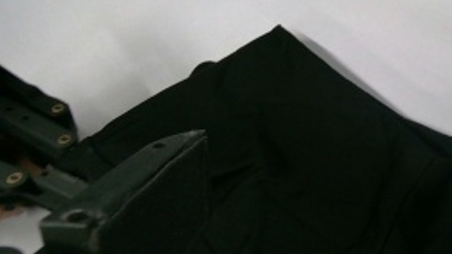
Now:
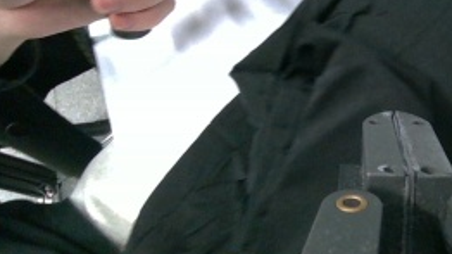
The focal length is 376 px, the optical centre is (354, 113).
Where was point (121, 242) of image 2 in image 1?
out of view
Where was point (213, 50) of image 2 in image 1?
hidden
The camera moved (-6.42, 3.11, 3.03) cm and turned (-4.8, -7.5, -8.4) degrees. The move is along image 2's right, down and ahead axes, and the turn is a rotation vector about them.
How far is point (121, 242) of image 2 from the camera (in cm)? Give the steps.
In image 1: out of view, so can't triangulate
Estimated depth ≈ 31.6 cm
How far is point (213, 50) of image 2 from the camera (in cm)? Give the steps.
In image 1: hidden, so can't triangulate
Estimated depth ≈ 25.6 cm
